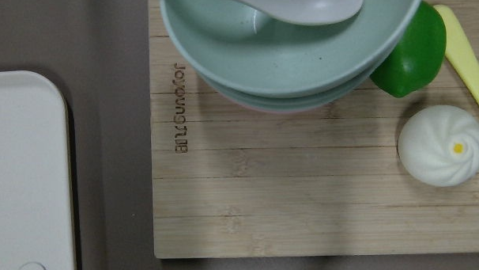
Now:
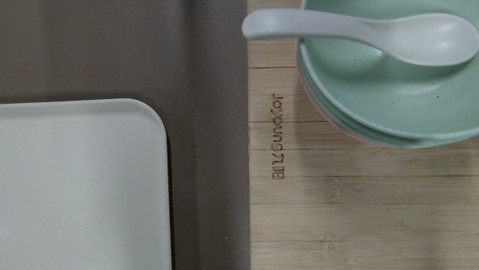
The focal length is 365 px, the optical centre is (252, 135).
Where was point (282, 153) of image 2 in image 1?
[185, 125]
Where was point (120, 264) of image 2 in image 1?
[23, 244]
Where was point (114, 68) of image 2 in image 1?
[12, 38]
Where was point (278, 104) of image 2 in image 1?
[180, 74]
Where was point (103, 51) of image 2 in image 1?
[0, 21]
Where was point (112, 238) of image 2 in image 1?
[14, 217]
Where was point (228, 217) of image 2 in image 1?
[135, 193]
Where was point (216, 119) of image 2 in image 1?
[121, 92]
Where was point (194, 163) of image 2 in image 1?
[98, 138]
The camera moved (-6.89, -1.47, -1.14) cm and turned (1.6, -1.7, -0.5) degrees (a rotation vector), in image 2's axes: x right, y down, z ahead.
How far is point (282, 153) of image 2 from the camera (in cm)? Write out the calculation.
Same point in image 1: (185, 125)
Lens distortion: small
Corrected for the turn = (185, 125) rotated by (-1.6, 1.7, 0.5) degrees = (196, 135)
Disparity in x = 196 - 282 = -86 px
Pixels from centre = 196 - 252 = -56 px
Depth = (focal length * move right - pixels from centre * move ahead) / disparity = (365 * (-6.89) - (-56) * (-1.14)) / (-86) = (-2514.85 - 63.84) / (-86) = -2578.69 / (-86) = 30.0 cm
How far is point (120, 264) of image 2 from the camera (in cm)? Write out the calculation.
Same point in image 1: (23, 244)
Lens distortion: small
Corrected for the turn = (23, 244) rotated by (-1.6, 1.7, 0.5) degrees = (35, 251)
Disparity in x = 35 - 120 = -85 px
Pixels from centre = 35 - 252 = -217 px
Depth = (focal length * move right - pixels from centre * move ahead) / disparity = (365 * (-6.89) - (-217) * (-1.14)) / (-85) = (-2514.85 - 247.38) / (-85) = -2762.23 / (-85) = 32.5 cm
